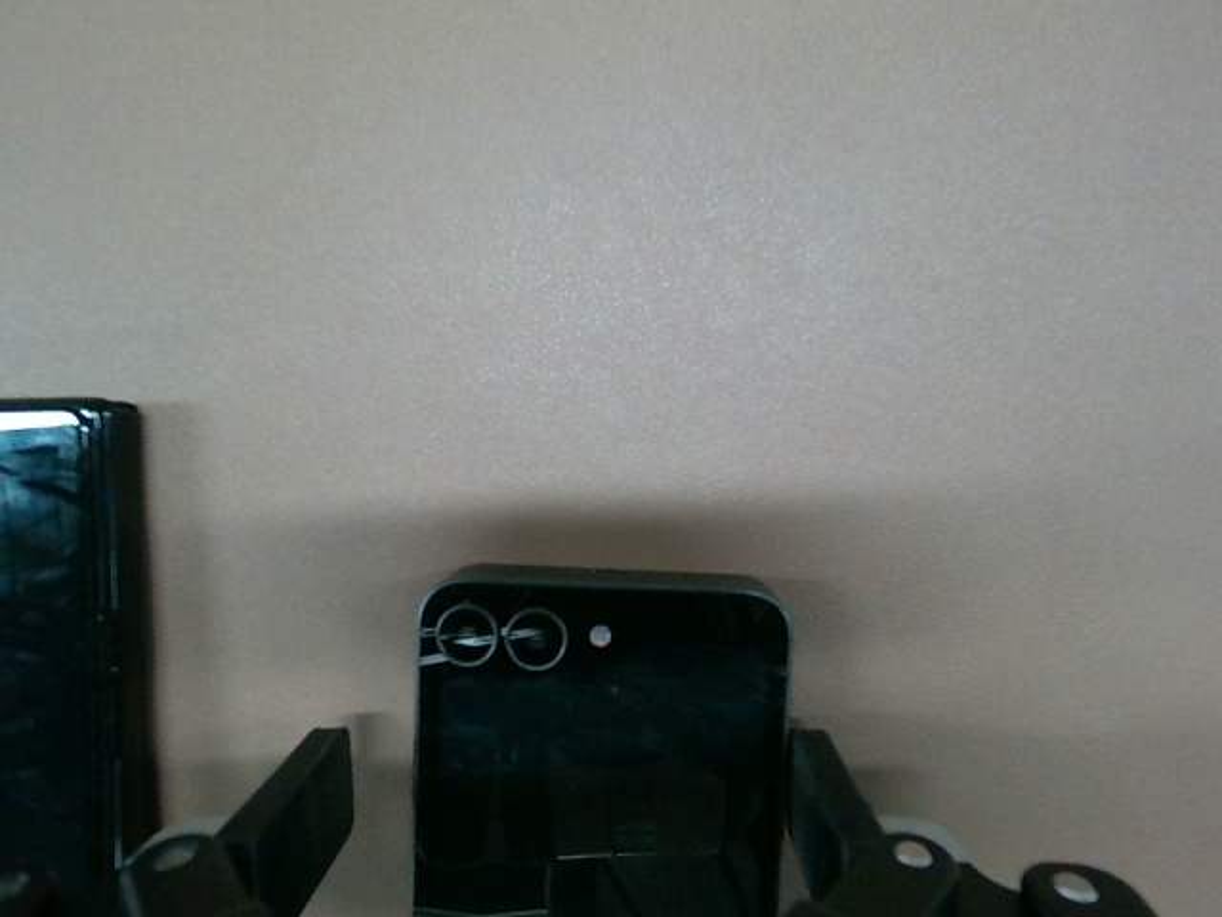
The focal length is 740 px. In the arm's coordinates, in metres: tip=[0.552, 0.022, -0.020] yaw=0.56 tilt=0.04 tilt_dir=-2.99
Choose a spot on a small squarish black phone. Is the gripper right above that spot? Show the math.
Small squarish black phone: pixel (600, 767)
Where the gripper would land: (570, 746)
Offset right in the picture ≈ 0.008 m
Offset up in the picture ≈ 0.008 m (measured parallel to the ground, though from here the point appears below the landing spot)
Picture right, in the arm's axes = (cos(yaw), sin(yaw)) = (cos(0.56), sin(0.56)) = (0.847, 0.531)
Picture up, in the arm's axes = (-sin(yaw), cos(yaw)) = (-0.531, 0.847)
Move = offset right × picture right + offset up × picture up = 0.008 × (0.847, 0.531) + 0.008 × (-0.531, 0.847) = (0.003, 0.011) m
Goal = tip + move = (0.552, 0.022) + (0.003, 0.011) = (0.555, 0.033) m
Length of the move = √(0.003² + 0.011²) = 0.011 m
Lined up (within 0.02 m)? 0.011 < 0.02, so yes
